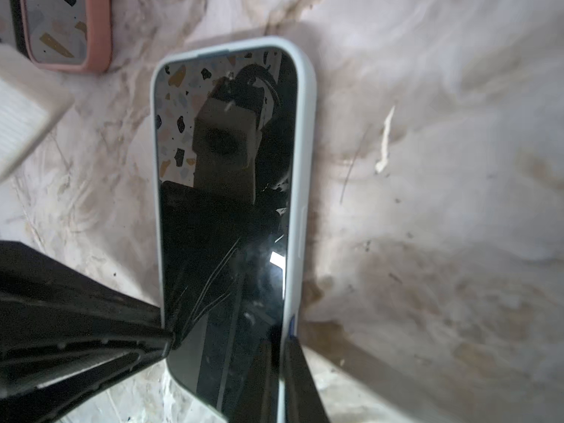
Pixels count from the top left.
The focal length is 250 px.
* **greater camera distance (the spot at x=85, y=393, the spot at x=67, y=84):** The spot at x=67, y=84.
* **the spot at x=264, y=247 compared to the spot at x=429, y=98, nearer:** The spot at x=429, y=98.
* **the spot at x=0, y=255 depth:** 99 mm.
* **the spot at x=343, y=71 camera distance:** 79 mm.
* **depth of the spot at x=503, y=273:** 69 mm.
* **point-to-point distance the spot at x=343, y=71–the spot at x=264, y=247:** 60 mm.
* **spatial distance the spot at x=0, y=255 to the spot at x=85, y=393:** 66 mm.
